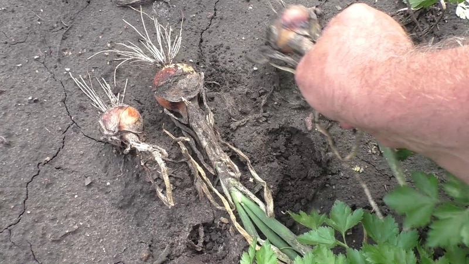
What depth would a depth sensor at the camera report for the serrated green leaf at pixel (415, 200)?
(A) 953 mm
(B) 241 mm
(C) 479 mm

(C)

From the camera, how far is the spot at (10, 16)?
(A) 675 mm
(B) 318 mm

(A)

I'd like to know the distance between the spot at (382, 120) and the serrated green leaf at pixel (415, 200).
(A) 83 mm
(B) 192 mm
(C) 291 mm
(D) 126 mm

(A)

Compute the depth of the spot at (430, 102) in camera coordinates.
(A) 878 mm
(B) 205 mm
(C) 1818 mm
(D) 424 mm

(D)

